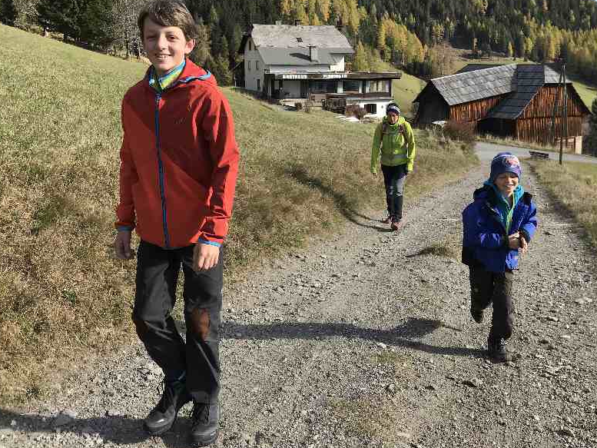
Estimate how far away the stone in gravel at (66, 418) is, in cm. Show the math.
Opposite edges: (54, 424), (76, 413)
Real size ≈ 19.3 cm
Size in pixels = √((76 − 54)² + (424 − 413)²) = 25 px
Focal length ≈ 450 px
Depth = focal length × real size / size in pixels = 450 × 19.3 / 25 = 347.4 cm
